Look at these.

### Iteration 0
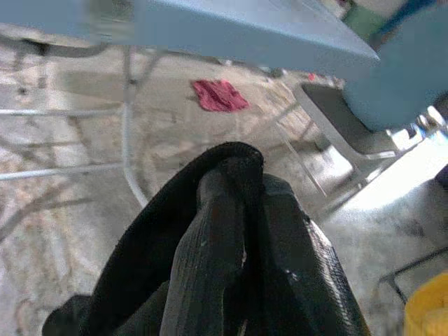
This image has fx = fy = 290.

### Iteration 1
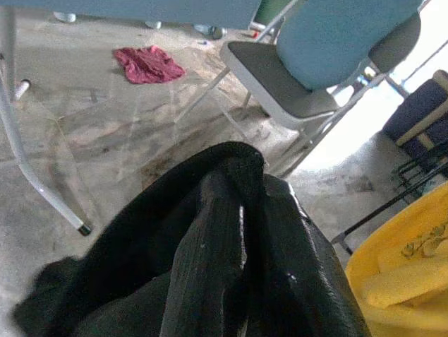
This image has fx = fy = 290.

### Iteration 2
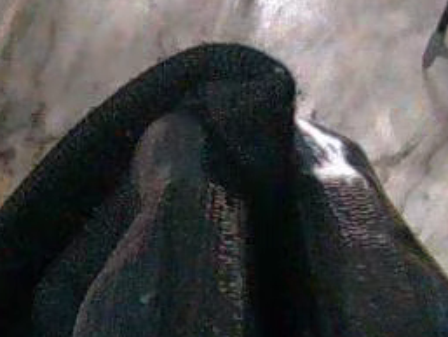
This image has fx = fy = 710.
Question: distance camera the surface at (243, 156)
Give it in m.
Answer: 0.080 meters

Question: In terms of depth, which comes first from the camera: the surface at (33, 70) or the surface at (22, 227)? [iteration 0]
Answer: The surface at (22, 227)

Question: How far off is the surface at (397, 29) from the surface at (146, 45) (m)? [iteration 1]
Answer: 1.018 meters

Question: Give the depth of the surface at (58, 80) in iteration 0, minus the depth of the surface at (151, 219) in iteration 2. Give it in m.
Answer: 0.988 meters

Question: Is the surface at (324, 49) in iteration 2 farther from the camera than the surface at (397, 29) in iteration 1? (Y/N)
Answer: Y

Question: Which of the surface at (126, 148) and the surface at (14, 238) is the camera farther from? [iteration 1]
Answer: The surface at (126, 148)

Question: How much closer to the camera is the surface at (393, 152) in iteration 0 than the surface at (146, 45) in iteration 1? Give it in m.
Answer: 0.369 meters

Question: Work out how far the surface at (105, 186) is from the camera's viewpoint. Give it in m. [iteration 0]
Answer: 0.875 meters

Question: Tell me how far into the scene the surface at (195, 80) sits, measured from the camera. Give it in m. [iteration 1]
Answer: 1.341 meters

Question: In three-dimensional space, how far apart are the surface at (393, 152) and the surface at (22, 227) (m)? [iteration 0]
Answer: 1.133 meters

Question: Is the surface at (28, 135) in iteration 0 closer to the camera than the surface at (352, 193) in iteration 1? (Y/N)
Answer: Y

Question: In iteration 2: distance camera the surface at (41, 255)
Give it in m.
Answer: 0.111 meters

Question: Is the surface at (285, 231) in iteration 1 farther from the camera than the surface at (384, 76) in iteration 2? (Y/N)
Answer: N

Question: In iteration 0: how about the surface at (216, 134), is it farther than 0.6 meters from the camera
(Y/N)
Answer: Y

